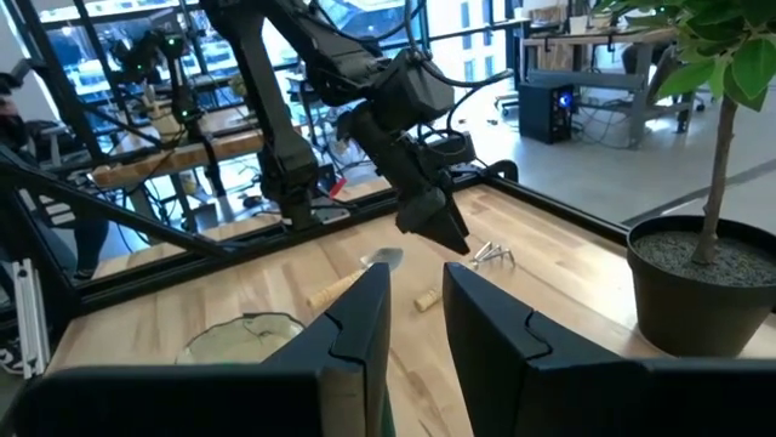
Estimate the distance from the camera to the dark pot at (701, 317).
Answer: 32.2 centimeters
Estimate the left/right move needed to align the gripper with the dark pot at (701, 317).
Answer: Right 25.0 centimeters
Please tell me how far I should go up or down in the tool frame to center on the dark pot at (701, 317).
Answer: Down 13.7 centimeters
